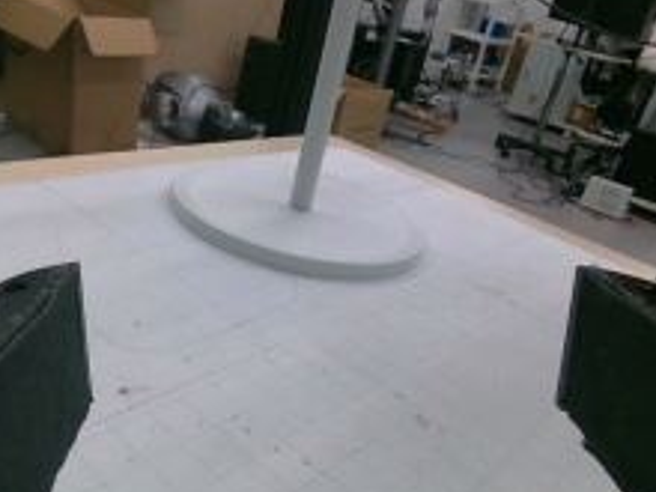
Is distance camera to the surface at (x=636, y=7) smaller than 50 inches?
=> No
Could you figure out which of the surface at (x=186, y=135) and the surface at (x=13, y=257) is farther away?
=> surface at (x=186, y=135)
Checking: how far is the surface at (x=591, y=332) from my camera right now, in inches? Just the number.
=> 3.8
